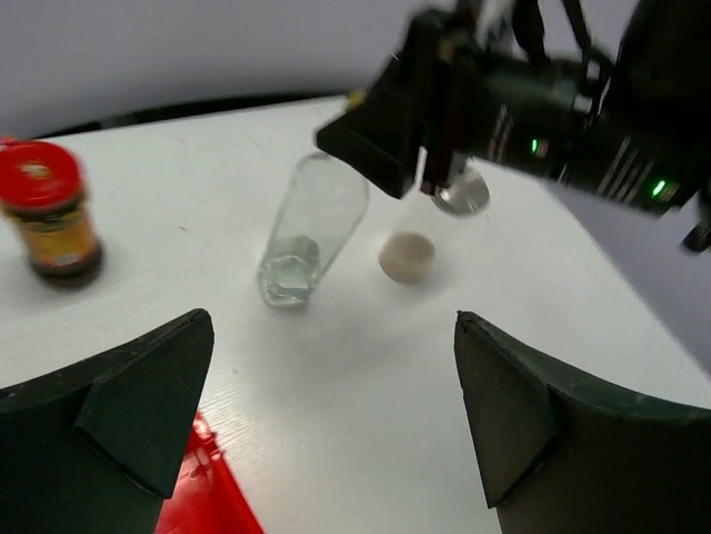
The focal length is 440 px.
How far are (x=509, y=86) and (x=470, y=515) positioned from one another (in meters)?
0.403

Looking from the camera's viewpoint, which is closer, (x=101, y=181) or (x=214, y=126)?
(x=101, y=181)

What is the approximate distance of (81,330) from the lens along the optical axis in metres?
0.409

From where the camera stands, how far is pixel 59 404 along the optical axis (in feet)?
0.237

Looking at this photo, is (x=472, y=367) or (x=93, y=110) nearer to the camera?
(x=472, y=367)

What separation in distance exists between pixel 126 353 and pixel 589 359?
2.063 ft

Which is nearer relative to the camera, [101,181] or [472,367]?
[472,367]

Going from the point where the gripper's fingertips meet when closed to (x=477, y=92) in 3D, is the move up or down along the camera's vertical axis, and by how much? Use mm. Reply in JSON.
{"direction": "up", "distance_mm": 107}

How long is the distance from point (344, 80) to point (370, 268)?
1.230 feet

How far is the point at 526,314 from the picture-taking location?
597 mm

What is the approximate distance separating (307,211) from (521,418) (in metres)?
0.283

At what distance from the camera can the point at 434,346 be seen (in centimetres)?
52.3

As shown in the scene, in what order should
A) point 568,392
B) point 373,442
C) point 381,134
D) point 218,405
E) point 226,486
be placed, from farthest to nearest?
point 373,442 → point 218,405 → point 226,486 → point 381,134 → point 568,392

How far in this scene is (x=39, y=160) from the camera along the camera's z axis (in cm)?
33.6

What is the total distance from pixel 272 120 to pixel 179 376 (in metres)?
0.579

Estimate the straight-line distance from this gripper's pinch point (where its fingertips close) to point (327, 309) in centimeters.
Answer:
35.6

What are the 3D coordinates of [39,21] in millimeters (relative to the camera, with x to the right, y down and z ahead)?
(-311, -252, 437)

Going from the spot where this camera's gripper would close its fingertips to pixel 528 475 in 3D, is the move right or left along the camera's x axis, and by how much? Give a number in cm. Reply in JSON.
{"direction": "right", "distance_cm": 4.2}

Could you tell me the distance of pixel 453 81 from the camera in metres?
0.210

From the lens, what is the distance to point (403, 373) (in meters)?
0.493

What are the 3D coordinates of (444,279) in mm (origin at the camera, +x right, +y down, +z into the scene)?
(131, 11, 584)

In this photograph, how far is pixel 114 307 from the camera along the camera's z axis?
43.0 centimetres

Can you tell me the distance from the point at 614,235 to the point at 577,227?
0.080 metres

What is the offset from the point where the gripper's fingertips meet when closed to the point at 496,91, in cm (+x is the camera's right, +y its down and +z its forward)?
(8.0, -10.6, 6.8)

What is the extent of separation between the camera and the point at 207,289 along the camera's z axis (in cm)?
47.0

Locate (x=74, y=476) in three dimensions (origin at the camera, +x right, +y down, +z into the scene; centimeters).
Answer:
(-4.8, 3.6, 7.6)

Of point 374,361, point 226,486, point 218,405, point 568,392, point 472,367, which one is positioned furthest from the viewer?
point 374,361
